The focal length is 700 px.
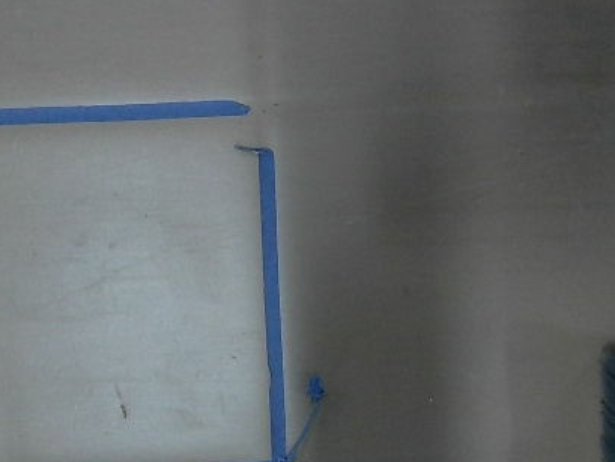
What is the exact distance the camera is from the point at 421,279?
0.454 m

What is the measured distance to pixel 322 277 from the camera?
45.3cm

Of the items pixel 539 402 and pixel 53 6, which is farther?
pixel 539 402

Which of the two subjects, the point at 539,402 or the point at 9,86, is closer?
the point at 9,86

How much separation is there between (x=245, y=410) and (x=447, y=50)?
26.6cm

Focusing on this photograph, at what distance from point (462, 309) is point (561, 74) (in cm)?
16.0

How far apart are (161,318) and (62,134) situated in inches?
5.20

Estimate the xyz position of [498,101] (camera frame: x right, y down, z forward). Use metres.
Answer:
(0.120, -0.081, 0.440)

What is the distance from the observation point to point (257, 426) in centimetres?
46.5

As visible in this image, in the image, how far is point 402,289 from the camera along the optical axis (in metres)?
0.454

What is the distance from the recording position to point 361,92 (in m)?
0.438

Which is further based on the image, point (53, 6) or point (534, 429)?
point (534, 429)

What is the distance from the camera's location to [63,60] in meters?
0.434

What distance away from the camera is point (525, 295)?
1.494 feet

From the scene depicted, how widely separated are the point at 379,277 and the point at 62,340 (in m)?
0.212

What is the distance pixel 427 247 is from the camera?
45.1 cm

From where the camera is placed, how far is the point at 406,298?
0.455 m

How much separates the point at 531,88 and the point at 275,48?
161mm

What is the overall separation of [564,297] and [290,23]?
0.248 m

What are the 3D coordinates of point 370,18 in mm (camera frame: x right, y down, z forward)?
(39, -130, 433)

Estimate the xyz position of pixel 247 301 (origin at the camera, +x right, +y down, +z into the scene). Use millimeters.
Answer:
(-39, 46, 454)
